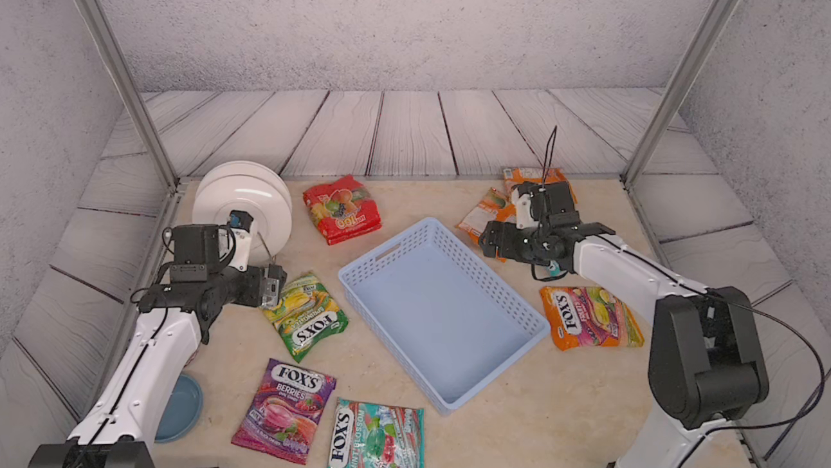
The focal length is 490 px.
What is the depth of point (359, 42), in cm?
99.0
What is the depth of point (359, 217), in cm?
109.6
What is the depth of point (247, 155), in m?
1.21
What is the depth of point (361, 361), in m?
0.93
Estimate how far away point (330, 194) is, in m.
1.14
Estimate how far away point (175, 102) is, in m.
1.10
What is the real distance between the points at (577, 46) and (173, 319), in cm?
91.1
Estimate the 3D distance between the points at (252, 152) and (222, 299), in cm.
59.0
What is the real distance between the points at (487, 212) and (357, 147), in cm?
34.8
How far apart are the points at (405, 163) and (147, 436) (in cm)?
89.9
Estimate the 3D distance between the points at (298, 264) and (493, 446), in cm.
53.0
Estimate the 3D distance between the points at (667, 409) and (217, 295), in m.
0.55
